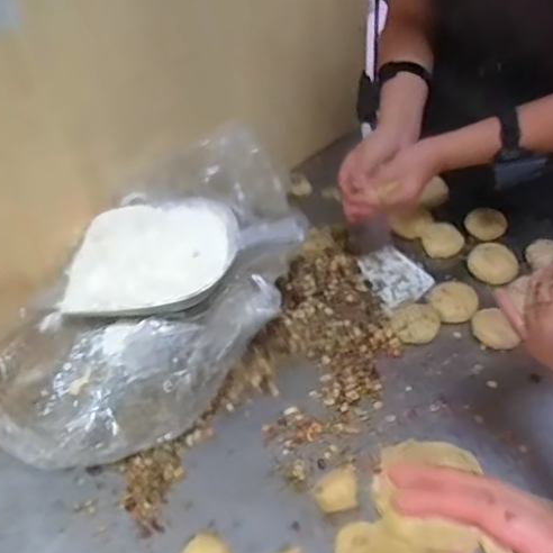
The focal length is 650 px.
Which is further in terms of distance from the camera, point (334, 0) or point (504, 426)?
point (334, 0)

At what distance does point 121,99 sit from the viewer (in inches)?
34.73

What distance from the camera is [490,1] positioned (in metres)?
0.881

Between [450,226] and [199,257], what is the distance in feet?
1.347

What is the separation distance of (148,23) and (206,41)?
0.094 metres

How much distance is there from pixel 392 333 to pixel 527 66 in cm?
39.2

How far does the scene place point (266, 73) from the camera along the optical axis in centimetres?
102.6

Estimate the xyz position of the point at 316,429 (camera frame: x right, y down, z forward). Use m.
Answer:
(0.051, 0.195, 0.792)

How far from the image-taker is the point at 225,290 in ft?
2.741

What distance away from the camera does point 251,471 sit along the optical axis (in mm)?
764

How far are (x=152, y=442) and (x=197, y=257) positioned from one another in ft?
0.801

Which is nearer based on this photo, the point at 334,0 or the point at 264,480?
the point at 264,480

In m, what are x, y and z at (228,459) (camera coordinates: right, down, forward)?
(-0.058, 0.229, 0.781)

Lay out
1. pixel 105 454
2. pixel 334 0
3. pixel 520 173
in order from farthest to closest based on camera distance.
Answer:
1. pixel 334 0
2. pixel 520 173
3. pixel 105 454

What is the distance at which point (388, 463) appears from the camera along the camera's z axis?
2.411 feet

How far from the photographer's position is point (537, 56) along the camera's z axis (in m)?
0.855

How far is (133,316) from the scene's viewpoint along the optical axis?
0.815 m

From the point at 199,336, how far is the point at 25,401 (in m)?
0.231

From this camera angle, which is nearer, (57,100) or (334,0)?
(57,100)

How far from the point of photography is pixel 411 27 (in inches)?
39.85

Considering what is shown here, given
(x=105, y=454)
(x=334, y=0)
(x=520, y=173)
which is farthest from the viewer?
(x=334, y=0)

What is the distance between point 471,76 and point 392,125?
0.476 feet

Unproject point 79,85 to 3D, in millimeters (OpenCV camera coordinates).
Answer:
(-239, -226, 833)
